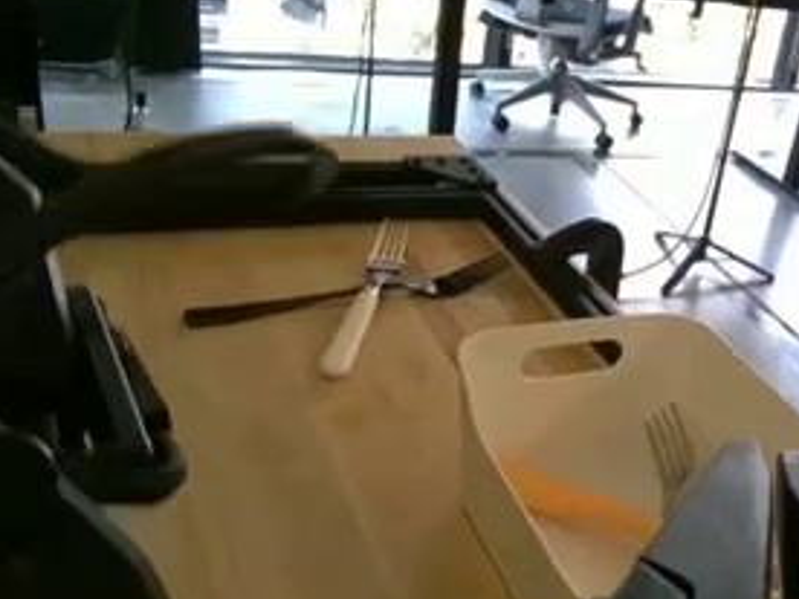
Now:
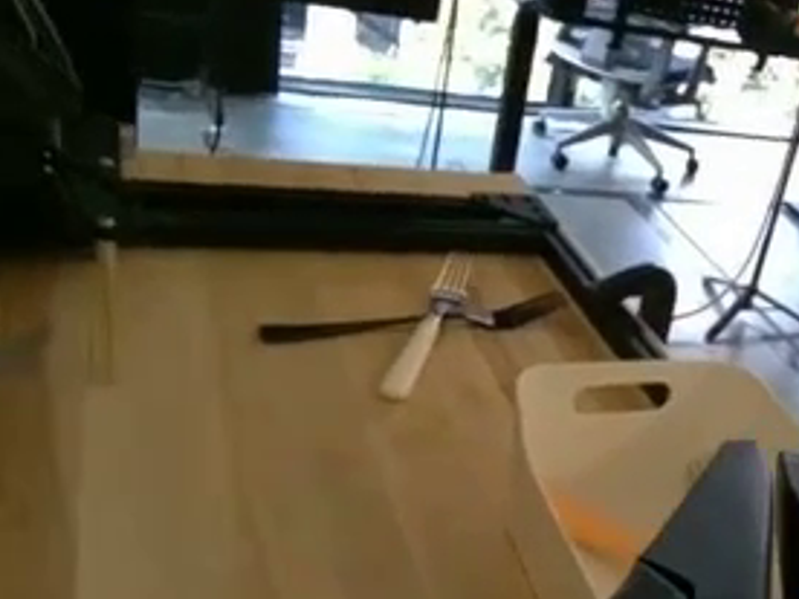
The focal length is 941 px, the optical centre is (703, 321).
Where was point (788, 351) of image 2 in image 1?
[745, 301]
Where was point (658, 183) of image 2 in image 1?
[603, 140]
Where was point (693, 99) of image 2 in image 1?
[632, 51]
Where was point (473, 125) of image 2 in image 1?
[409, 92]
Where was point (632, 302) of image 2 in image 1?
[579, 259]
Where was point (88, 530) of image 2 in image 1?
hidden
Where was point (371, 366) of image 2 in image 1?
[308, 343]
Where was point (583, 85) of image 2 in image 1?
[518, 43]
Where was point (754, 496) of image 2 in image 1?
on the gripper
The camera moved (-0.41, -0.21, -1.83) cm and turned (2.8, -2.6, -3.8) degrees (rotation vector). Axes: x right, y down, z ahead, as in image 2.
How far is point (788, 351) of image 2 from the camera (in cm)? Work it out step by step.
Match in image 1: (745, 301)
Lens distortion: small
With the camera's turn undone = (745, 301) rotated by (-2.8, 2.6, 3.8) degrees = (788, 351)
Disparity in x = 788 − 788 = 0 px, too small to triangulate
Depth by eye ≈ 277.0 cm
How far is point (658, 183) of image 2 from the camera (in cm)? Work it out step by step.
Match in image 1: (603, 140)
Lens distortion: small
With the camera's turn undone = (603, 140) rotated by (-2.8, 2.6, 3.8) degrees = (657, 183)
Disparity in x = 657 − 658 = -1 px, too small to triangulate
Depth by eye ≈ 366.8 cm
